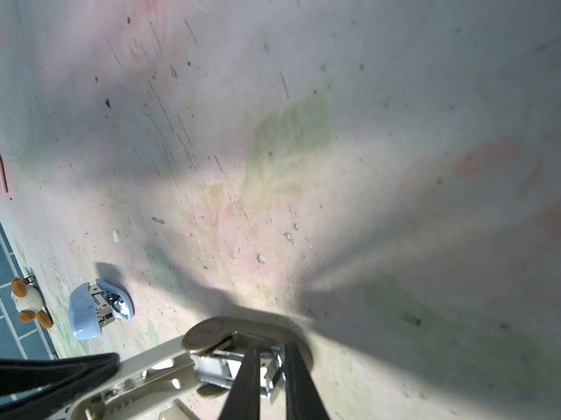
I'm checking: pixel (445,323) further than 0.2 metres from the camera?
No
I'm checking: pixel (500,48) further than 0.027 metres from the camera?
Yes
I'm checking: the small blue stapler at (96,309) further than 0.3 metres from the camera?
No
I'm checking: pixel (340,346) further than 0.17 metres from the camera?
No
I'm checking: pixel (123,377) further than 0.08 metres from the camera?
Yes
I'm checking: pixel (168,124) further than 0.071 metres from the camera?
Yes
